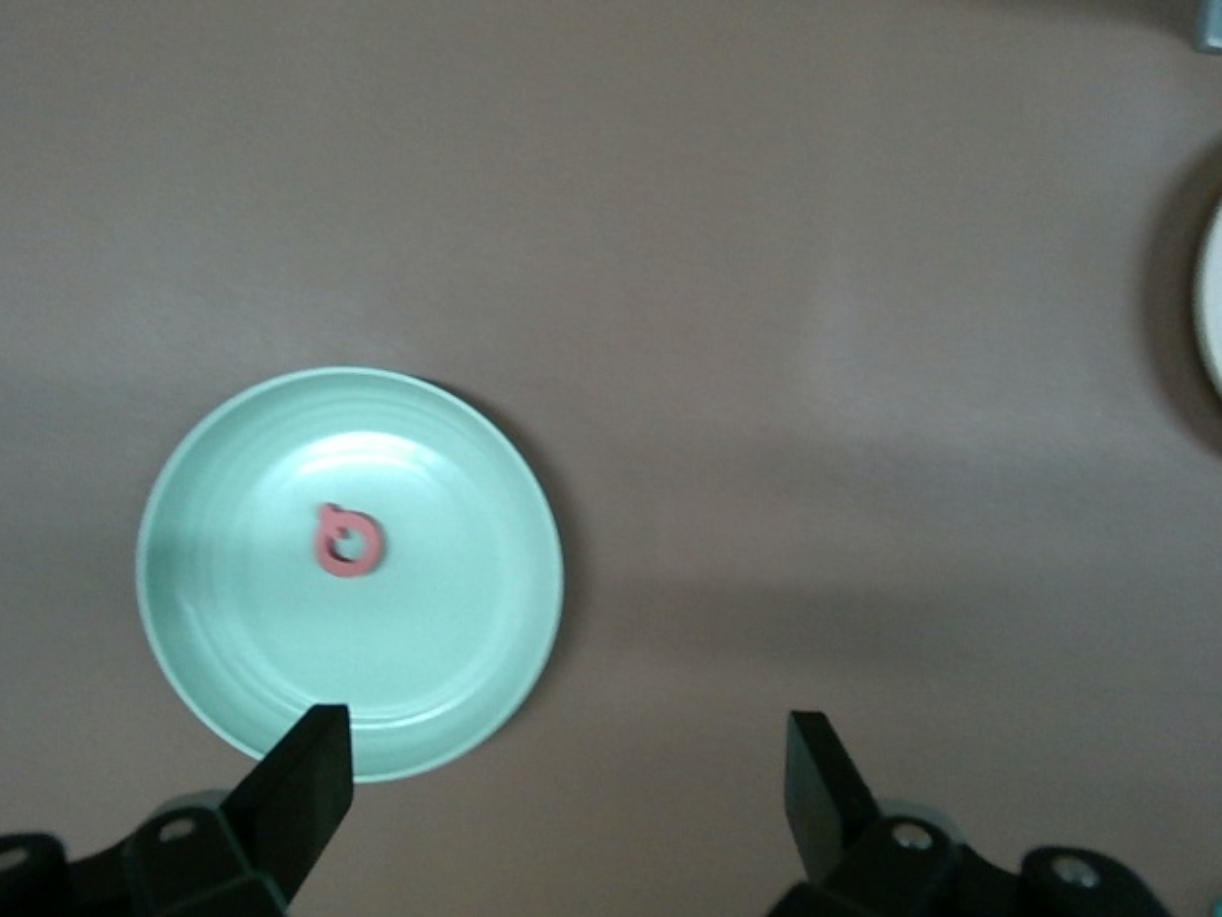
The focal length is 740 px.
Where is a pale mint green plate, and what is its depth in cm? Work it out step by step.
Pixel: (430, 640)
Edge pixels: (144, 522), (559, 620)
Apparent span = sqrt((559 - 144)**2 + (620 - 522)**2) = 426 px
True span ~ 20.0 cm
Depth = focal length * true span / apparent span = 740 * 20.0 / 426 = 34.7 cm
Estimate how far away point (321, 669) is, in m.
0.372
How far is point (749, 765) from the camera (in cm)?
39.1
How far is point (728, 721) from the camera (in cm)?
38.9
